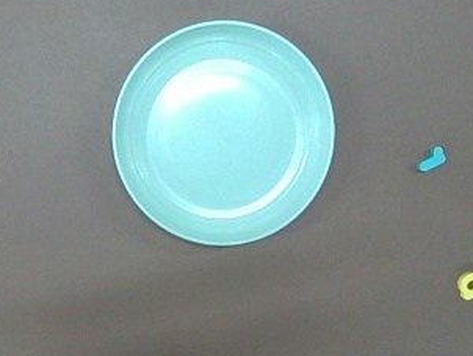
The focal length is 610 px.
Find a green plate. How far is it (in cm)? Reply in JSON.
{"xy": [224, 132], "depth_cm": 55.5}
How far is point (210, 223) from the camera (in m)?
0.56
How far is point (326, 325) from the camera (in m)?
0.59
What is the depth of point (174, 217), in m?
0.56
